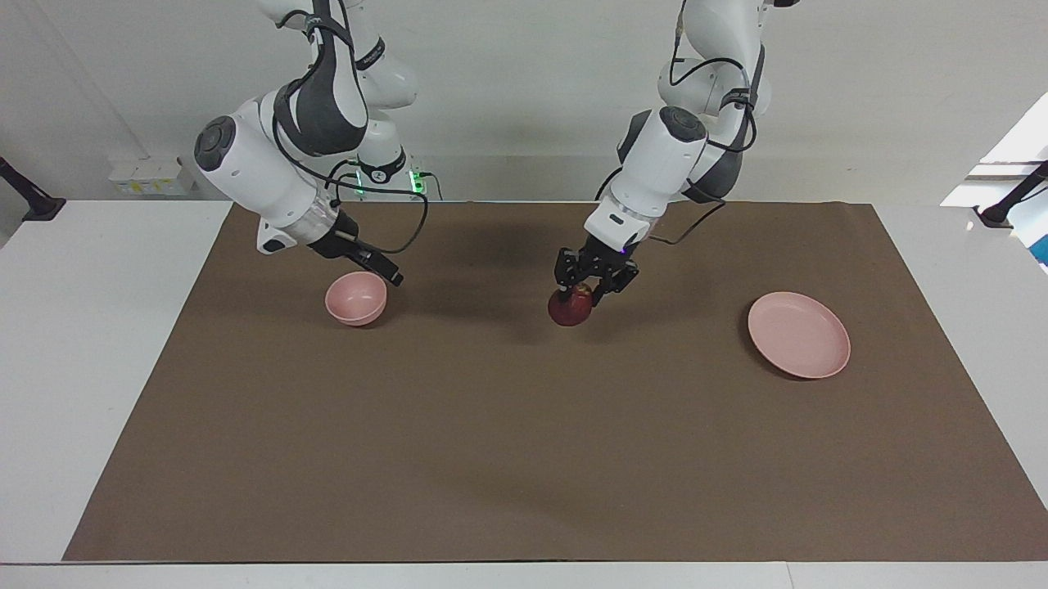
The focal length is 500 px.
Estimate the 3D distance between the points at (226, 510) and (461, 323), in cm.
50.8
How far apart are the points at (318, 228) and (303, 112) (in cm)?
15.6
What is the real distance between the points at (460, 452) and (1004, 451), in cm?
96.8
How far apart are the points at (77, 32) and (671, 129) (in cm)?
182.9
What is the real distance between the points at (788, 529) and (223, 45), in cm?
192.3
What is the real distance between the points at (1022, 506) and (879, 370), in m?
0.286
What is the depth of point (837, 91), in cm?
171.5
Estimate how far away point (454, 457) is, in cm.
87.0
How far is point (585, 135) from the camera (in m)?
1.852
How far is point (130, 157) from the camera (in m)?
1.850
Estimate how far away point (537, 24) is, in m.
1.524
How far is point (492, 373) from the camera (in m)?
0.967
